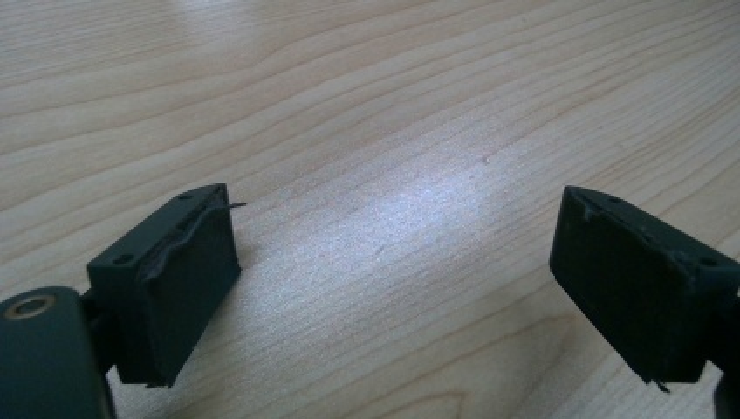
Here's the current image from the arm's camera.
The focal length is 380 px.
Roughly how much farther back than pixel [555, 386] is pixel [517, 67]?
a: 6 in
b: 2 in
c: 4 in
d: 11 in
b

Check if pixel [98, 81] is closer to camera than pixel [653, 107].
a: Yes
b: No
a

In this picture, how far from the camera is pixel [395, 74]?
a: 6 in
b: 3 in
a

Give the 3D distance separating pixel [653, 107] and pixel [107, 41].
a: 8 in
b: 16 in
a

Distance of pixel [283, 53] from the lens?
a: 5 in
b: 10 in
a

